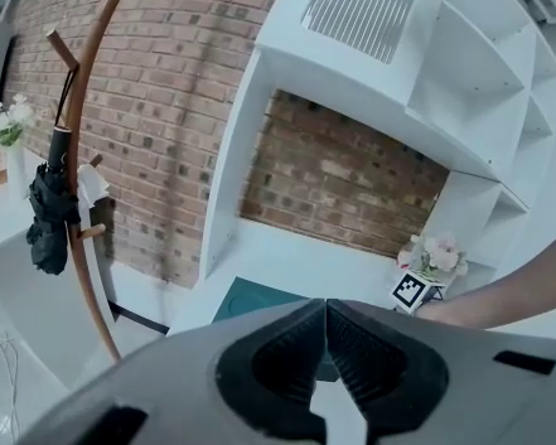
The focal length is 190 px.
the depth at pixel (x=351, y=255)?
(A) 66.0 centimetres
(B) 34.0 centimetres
(A)
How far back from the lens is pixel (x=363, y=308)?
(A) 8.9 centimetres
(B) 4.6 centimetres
(A)
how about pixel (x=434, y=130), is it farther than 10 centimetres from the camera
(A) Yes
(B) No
(A)
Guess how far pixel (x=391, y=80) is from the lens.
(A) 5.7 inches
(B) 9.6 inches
(B)
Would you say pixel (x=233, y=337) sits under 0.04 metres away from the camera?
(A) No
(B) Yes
(A)
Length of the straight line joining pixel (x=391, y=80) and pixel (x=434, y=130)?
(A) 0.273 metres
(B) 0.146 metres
(B)
